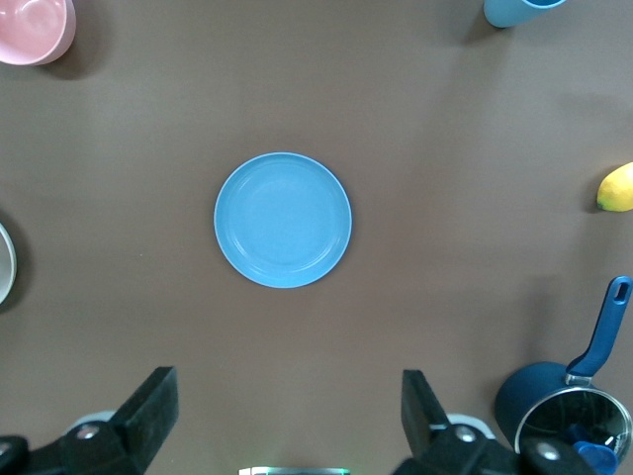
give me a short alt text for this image A blue plate on a plain brownish-grey surface, with other kitchen items around the edges and a black gripper below.
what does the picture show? A gripper's view of a brownish-grey surface with a round blue plate in the middle, a pink bowl, a blue cup, a yellow lemon and a blue pot near the edges, plus part of a white dish on the left.
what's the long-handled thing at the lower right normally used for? It's normally used for heating or cooking food and liquids on a stove.
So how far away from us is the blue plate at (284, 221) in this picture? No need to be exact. Roughly 22 in from the viewpoint.
